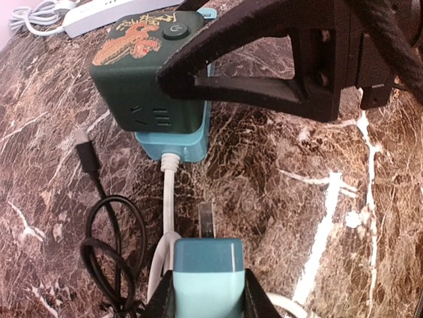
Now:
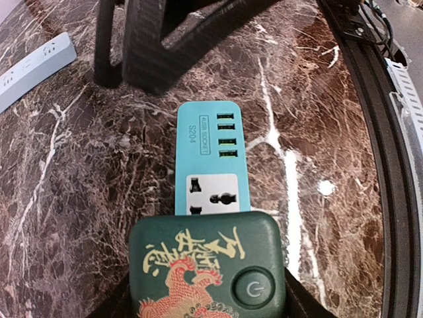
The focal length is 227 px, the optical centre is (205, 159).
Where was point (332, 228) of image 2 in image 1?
[395, 223]
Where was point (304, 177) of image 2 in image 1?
[382, 168]
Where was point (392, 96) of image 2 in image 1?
out of view
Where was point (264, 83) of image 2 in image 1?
hidden
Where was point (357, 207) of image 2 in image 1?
[417, 213]
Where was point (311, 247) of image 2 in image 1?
[376, 234]
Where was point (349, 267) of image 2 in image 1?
[399, 267]
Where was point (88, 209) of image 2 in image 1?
hidden
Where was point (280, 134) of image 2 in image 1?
[369, 123]
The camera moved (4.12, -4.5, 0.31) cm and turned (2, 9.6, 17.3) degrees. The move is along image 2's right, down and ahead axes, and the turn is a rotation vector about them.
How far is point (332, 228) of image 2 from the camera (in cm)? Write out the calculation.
In image 1: (395, 223)
Lens distortion: too large to triangulate
Depth ~ 16.5 cm
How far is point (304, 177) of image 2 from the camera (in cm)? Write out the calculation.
In image 1: (382, 168)
Lens distortion: too large to triangulate
Depth ~ 18.2 cm
